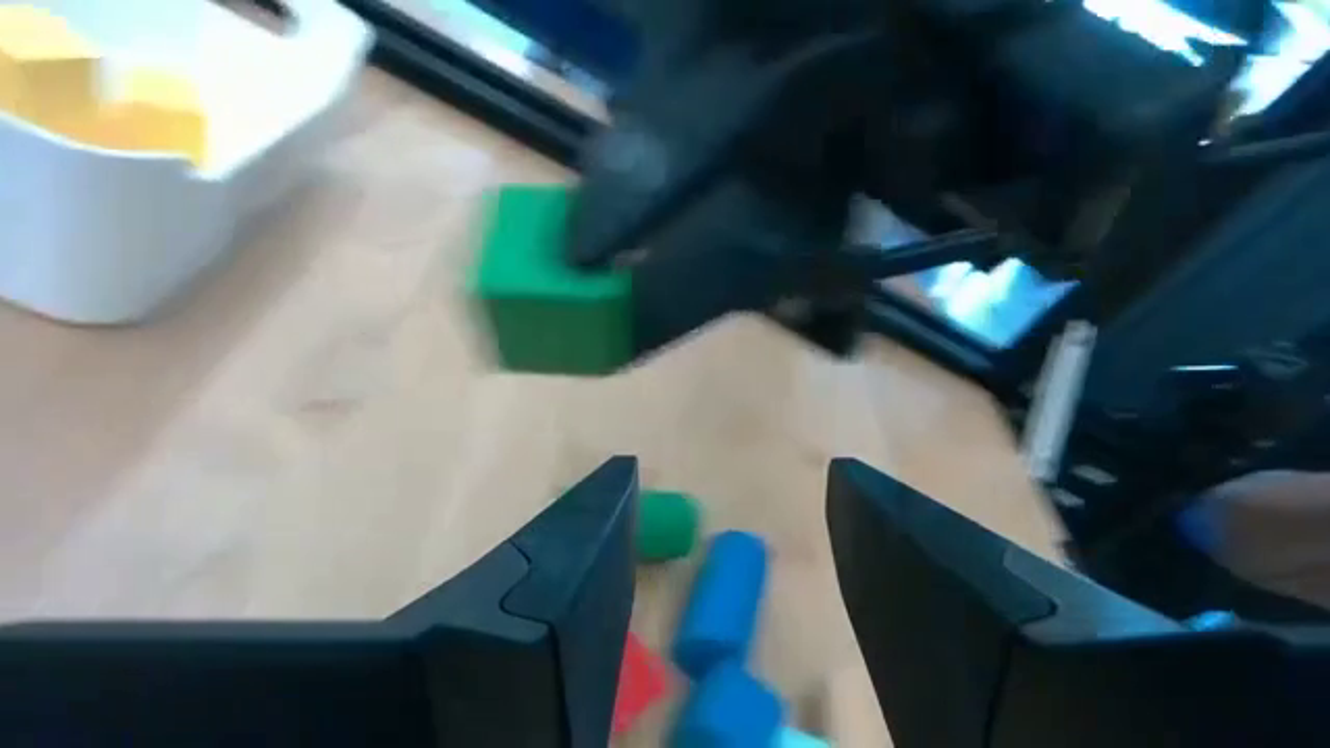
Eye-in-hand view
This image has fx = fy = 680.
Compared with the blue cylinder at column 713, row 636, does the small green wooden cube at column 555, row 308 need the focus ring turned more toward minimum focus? yes
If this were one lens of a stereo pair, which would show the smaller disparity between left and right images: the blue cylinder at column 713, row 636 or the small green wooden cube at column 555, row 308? the blue cylinder
